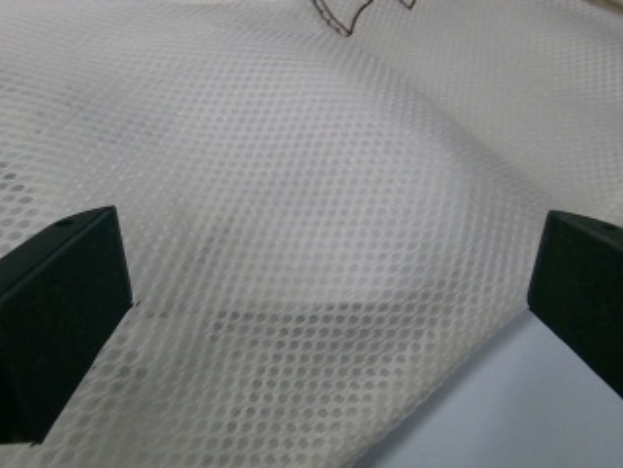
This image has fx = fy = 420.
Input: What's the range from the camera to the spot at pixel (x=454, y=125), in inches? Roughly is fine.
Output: Roughly 7 in.
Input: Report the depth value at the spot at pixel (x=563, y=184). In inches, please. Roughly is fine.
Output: It's 7 in away.
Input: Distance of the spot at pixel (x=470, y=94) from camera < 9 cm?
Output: Nope
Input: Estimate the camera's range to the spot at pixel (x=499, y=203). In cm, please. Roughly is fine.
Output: Around 16 cm.
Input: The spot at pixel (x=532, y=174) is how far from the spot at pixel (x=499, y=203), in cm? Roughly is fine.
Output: Looks like 4 cm.
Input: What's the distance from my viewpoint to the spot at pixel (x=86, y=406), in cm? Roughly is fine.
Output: Depth: 10 cm.
